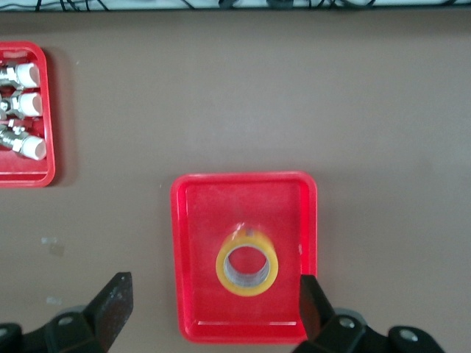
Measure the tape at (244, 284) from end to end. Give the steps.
True size ≈ 12.1 cm
Edge pixels: (246, 229), (246, 296)
Apparent size = 296 - 229 = 67 px
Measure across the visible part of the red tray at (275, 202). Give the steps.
True size ≈ 26.7 cm
Edge pixels: (174, 257), (316, 257)
Apparent size = 316 - 174 = 142 px
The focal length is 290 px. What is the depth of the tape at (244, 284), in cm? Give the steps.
Depth = focal length · true size / apparent size = 290 · 12.1 / 67 = 52.4 cm
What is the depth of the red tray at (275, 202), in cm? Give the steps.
Depth = focal length · true size / apparent size = 290 · 26.7 / 142 = 54.5 cm
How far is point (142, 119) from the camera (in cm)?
54.3
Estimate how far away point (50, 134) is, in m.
0.529
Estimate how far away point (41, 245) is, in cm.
58.3
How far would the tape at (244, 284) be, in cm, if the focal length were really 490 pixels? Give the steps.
Depth = focal length · true size / apparent size = 490 · 12.1 / 67 = 88.5 cm
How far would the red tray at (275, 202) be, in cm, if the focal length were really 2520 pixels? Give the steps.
Depth = focal length · true size / apparent size = 2520 · 26.7 / 142 = 473.8 cm
